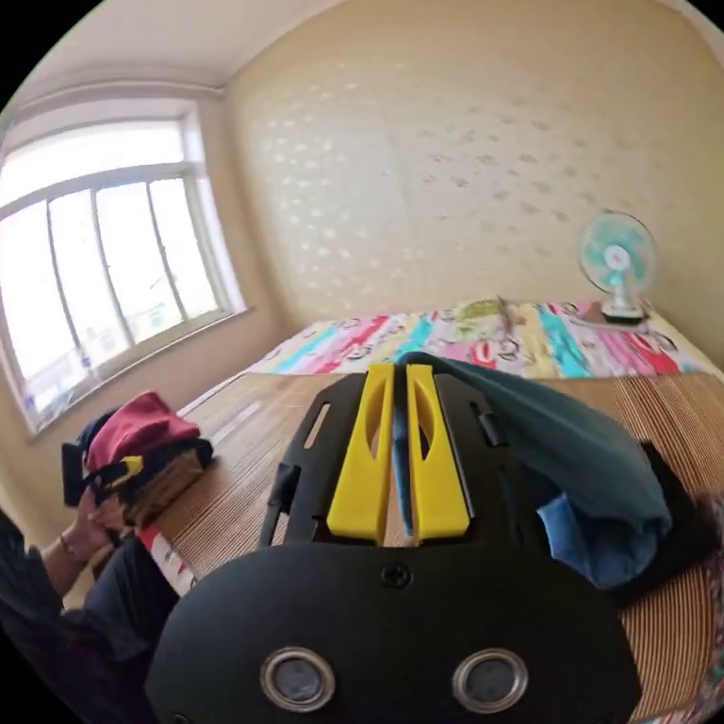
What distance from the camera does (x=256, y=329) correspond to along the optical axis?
6.361 ft

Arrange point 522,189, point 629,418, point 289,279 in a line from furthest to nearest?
1. point 289,279
2. point 522,189
3. point 629,418

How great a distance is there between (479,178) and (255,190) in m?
1.64

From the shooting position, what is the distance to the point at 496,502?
2.25 inches

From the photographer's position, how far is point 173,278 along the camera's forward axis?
160.0 centimetres

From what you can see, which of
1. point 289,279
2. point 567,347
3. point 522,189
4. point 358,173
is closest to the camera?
point 567,347

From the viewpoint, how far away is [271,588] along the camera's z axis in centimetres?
4.1

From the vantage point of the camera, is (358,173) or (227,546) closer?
(227,546)

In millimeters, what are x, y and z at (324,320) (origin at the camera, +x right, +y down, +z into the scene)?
(-276, -299, 1914)

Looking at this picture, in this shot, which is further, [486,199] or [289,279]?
[289,279]

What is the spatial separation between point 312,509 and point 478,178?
1495 mm

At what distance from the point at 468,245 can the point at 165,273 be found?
1.98 meters

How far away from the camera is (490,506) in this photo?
57mm

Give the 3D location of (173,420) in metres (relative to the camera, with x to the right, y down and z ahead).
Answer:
(-0.562, 0.165, 0.668)

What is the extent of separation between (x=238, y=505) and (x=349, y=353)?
0.83 m

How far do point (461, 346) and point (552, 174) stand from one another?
99.3 cm

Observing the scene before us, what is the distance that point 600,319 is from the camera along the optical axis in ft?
2.72

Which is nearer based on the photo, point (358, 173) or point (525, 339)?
point (525, 339)

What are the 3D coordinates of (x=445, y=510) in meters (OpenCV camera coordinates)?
(0.021, 0.038, 0.059)

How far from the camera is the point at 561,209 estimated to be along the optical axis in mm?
913

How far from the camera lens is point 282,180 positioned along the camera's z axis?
63.54 inches

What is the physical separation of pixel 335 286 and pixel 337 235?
33.9 centimetres

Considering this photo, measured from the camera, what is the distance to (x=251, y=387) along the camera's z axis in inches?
46.09
